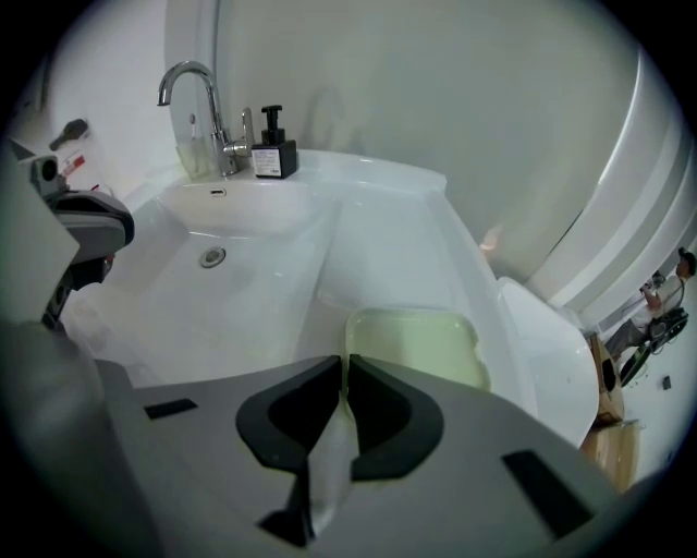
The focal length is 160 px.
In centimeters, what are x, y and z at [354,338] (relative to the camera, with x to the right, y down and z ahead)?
(0.4, 5.4, 13.6)

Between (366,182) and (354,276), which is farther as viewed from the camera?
(366,182)

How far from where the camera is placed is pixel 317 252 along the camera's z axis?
1.112ft

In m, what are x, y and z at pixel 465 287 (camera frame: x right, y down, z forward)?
(0.132, 0.013, 0.163)

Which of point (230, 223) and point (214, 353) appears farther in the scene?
point (230, 223)

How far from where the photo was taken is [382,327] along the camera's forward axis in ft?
0.463

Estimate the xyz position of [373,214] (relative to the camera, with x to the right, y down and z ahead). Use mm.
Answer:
(39, -101, 258)

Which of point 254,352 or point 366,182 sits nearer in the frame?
point 254,352

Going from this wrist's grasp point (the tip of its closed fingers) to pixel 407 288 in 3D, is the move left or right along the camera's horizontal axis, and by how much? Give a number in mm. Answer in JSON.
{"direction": "right", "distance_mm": 67}

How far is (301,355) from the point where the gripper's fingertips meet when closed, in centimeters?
4.2

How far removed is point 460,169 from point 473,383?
58.0 centimetres

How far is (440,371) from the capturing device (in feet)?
0.406

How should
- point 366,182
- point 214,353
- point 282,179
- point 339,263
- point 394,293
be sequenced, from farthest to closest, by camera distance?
point 366,182 → point 282,179 → point 214,353 → point 339,263 → point 394,293

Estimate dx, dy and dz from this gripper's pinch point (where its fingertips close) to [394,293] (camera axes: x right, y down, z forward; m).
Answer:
(0.052, -0.035, 0.051)

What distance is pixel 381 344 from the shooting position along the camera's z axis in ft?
0.435

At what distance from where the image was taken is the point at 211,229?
0.359m

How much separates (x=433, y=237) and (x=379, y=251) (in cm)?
9.5

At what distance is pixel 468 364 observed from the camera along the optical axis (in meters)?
0.112

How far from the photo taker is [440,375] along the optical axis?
12.2cm

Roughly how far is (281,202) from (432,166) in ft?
1.503

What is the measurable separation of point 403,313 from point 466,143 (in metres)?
0.561

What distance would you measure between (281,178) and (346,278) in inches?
10.40

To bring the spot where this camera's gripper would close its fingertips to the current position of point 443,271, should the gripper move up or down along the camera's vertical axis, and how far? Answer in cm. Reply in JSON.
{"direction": "up", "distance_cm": 5.8}

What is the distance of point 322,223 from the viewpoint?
1.043ft

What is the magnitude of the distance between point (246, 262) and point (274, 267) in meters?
0.074

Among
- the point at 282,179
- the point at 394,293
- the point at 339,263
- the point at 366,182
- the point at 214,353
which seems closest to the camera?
the point at 394,293

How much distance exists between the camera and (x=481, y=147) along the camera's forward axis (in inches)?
13.30
